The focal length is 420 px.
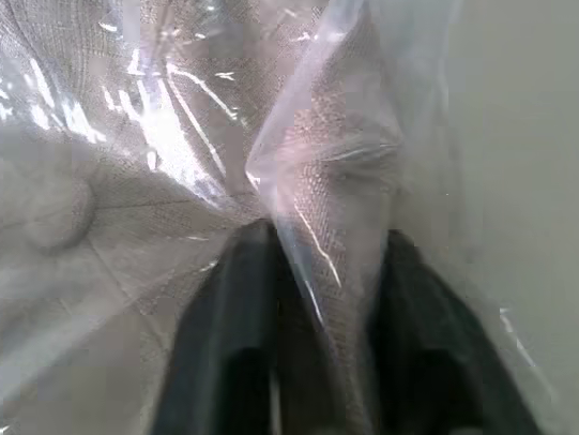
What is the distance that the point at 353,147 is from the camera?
0.084 m

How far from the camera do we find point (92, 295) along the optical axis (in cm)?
10.0

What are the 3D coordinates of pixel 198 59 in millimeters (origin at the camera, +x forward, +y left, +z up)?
(103, 22, 39)

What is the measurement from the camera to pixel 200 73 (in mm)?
102

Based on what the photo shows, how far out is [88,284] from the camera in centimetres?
10.0

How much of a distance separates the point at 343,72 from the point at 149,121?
48 mm

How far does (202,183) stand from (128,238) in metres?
0.023

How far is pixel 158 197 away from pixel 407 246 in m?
0.060

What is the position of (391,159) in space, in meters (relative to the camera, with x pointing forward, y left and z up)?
(0.089, -0.021, 0.012)

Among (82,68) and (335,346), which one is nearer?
(335,346)

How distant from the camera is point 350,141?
0.084 metres

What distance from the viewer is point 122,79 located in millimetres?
105

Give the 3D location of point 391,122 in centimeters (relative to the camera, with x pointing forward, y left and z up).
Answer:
(9.0, -2.1, 2.0)

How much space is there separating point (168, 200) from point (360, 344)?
0.192 feet

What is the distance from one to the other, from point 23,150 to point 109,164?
2.5cm

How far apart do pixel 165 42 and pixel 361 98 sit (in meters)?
0.052

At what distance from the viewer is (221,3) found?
0.327ft

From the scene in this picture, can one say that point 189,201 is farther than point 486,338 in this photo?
Yes

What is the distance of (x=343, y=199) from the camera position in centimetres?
7.7

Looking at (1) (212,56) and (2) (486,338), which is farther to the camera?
(1) (212,56)

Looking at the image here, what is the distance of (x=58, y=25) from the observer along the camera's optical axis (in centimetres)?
10.1
